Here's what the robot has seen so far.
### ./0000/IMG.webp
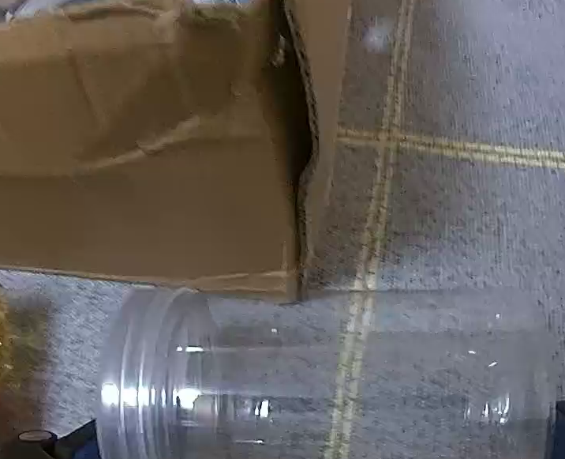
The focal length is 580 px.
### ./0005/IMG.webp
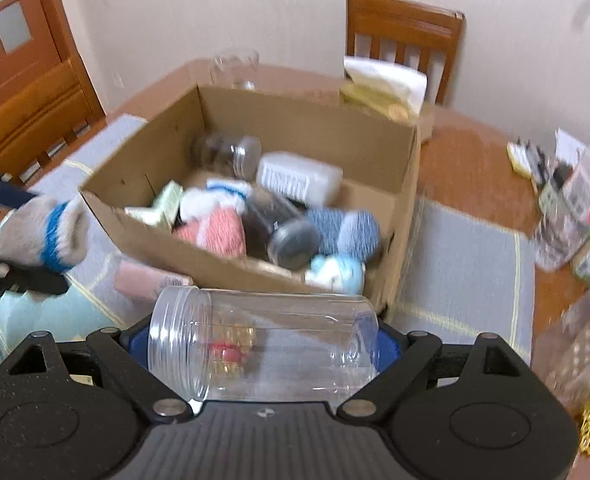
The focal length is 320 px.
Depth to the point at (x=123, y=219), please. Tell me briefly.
Close to 23.9 centimeters.
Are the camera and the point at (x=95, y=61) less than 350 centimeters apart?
Yes.
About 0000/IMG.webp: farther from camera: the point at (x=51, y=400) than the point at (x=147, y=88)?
Yes.
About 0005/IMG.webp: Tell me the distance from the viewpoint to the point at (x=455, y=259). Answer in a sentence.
It's 33.0 centimeters away.
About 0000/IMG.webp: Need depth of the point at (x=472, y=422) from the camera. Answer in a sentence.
The depth is 11.8 centimeters.
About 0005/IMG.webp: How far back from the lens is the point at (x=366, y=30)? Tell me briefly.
84.8 centimeters or so.
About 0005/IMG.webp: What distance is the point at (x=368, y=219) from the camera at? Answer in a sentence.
It's 30.4 centimeters away.
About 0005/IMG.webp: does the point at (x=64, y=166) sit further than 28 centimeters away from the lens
Yes.
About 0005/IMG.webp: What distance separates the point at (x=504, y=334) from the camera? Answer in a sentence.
I'd estimate 27.3 centimeters.
